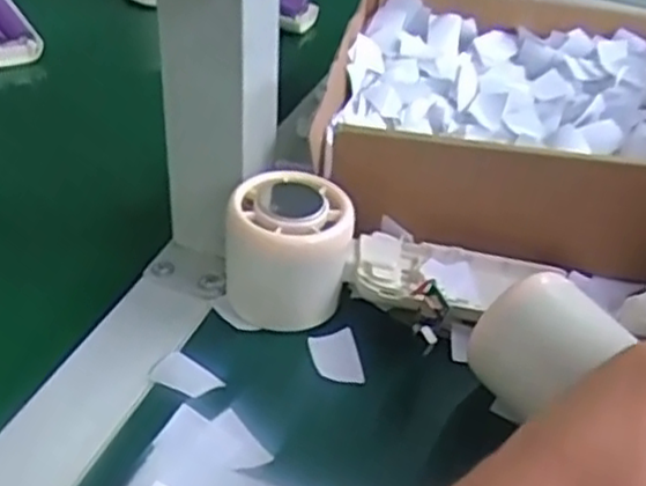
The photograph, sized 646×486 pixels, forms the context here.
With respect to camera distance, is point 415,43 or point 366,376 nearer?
point 366,376

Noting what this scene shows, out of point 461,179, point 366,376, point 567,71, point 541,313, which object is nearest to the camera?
point 541,313

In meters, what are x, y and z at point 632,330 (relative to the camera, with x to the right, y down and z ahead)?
(0.130, 0.036, 0.337)

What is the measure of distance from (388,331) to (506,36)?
9.70 inches

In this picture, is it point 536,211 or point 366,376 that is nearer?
point 366,376

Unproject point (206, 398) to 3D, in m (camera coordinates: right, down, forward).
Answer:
(-0.048, 0.064, 0.340)

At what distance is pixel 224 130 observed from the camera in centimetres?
37.7

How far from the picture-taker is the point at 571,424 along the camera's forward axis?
0.674 feet

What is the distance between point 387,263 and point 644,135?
0.18 metres

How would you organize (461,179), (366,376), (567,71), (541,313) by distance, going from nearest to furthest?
1. (541,313)
2. (366,376)
3. (461,179)
4. (567,71)

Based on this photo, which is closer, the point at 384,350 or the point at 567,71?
the point at 384,350

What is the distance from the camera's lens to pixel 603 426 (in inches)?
7.96

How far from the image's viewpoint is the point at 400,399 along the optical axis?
1.148 feet

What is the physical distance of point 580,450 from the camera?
198 mm

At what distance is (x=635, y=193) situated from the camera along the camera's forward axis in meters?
0.39

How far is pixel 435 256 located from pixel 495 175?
0.05 m

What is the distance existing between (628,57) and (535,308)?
0.27 metres

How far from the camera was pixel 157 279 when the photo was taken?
400mm

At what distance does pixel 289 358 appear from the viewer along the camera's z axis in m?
0.36

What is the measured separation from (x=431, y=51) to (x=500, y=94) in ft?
0.19

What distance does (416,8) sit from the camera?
52.8cm

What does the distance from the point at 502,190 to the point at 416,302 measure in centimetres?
7.9

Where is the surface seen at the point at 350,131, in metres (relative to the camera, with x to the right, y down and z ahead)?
(0.013, -0.052, 0.380)
